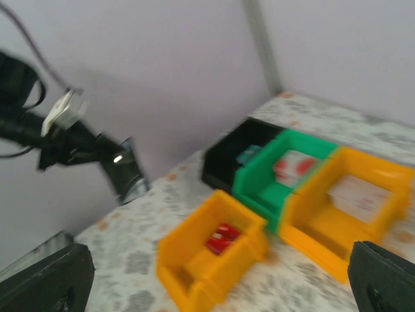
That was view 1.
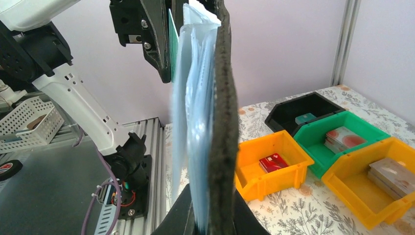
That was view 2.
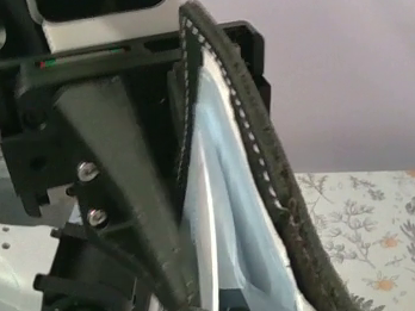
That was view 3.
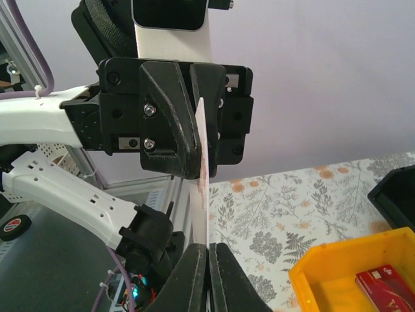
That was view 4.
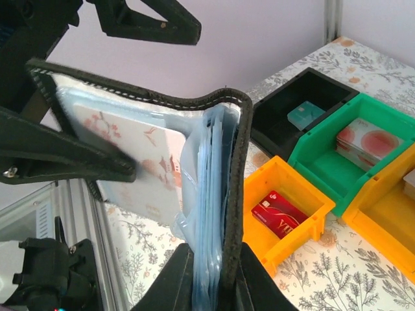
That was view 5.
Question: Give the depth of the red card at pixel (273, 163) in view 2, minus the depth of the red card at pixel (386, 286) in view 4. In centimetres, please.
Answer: 13.8 centimeters

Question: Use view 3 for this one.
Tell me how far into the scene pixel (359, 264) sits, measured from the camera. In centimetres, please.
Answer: about 54.3 centimeters

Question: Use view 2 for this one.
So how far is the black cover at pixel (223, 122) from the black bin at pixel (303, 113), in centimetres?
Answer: about 67.6 centimeters

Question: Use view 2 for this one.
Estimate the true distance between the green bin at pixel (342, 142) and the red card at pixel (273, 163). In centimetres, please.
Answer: about 18.1 centimeters

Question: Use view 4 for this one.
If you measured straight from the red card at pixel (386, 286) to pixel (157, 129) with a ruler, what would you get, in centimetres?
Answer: about 41.3 centimeters

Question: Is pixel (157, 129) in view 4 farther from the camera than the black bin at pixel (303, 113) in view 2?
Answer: no

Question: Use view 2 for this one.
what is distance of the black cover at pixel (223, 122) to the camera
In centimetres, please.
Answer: about 6.7 centimeters

